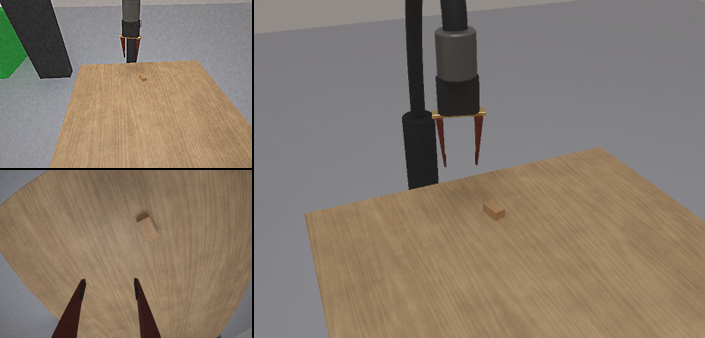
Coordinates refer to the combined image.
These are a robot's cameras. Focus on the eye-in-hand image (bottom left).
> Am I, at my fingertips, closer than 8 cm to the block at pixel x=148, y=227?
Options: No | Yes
No
